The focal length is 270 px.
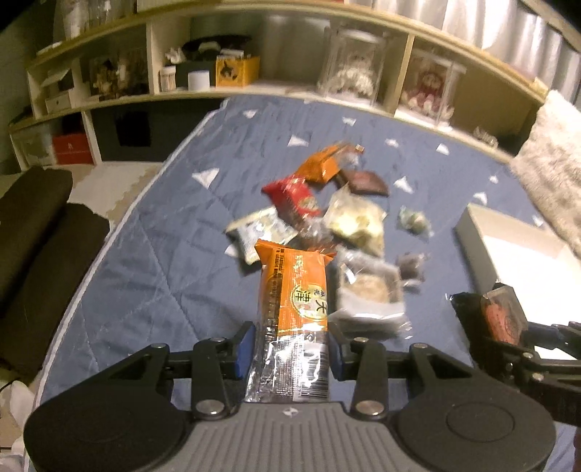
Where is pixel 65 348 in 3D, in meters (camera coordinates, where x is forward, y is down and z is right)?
(0.191, 0.082, -0.222)

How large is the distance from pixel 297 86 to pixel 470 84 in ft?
2.062

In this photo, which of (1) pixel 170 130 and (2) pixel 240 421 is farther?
(1) pixel 170 130

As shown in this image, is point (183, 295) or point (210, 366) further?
point (183, 295)

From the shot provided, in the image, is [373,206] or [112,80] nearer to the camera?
[373,206]

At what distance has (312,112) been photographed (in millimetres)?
543

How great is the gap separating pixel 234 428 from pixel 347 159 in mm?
434

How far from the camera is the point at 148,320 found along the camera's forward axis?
0.722ft

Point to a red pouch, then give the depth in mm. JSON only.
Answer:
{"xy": [294, 198], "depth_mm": 321}

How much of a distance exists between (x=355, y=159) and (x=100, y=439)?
48.7cm

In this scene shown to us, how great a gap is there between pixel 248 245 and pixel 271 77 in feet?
2.724

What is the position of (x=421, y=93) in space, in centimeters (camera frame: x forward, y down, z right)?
(59.6, -49.7, 38.1)

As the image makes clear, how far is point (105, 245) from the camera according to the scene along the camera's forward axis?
287 mm

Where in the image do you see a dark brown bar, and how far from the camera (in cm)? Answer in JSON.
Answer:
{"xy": [365, 181], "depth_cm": 39.5}

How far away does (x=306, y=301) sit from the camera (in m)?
0.147

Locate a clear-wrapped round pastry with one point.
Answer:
[370, 290]

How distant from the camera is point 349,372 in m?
0.098

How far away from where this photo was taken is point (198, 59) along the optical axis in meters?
0.624

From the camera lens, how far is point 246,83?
2.214ft

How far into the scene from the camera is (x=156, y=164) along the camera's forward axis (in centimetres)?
82.5
